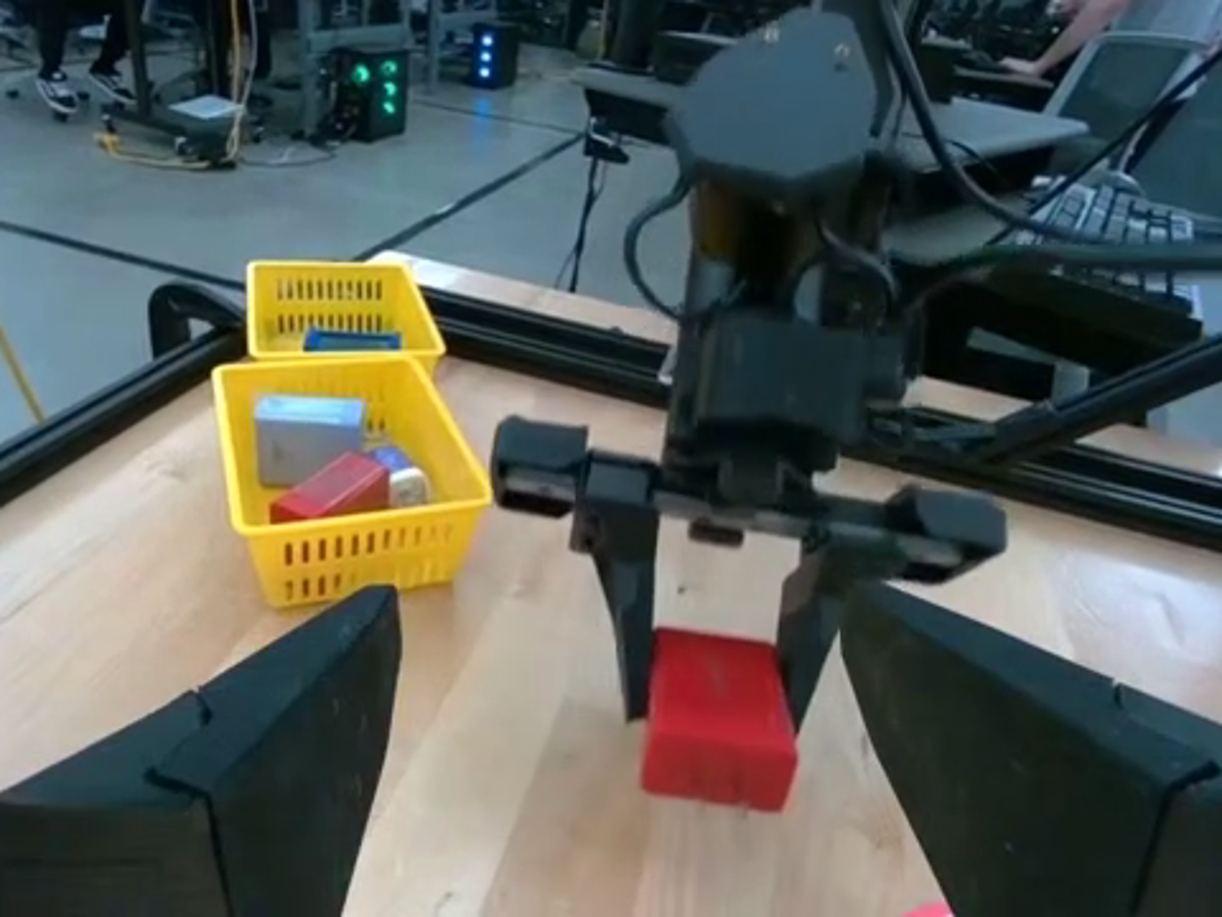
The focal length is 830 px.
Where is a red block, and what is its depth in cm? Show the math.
Pixel: (719, 755)
Edges: (649, 712), (793, 728)
Apparent size = √((793 - 649)² + (728 - 712)²) = 145 px
Real size ≈ 4.4 cm
Depth = focal length × real size / apparent size = 830 × 4.4 / 145 = 25.2 cm
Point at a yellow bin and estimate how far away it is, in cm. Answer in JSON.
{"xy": [322, 559], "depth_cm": 35.8}
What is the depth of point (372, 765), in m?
0.09
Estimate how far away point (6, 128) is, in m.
4.07
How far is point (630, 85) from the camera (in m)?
0.99
